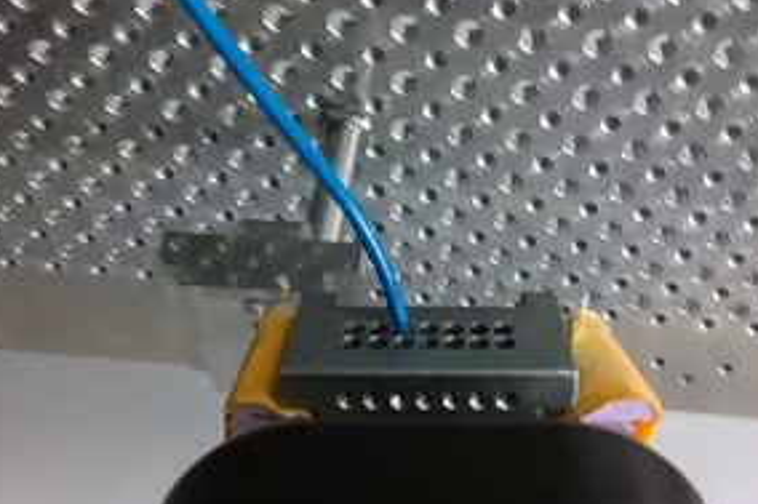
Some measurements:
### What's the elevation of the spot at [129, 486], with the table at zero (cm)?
approx. 0.0 cm

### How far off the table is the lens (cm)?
approx. 22.0 cm

